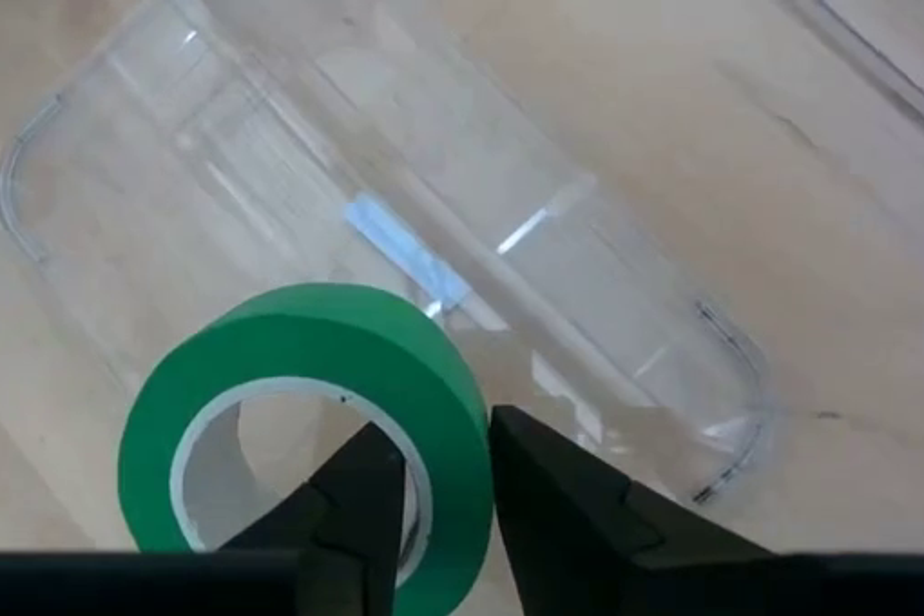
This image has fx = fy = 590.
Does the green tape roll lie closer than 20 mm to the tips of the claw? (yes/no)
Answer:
no
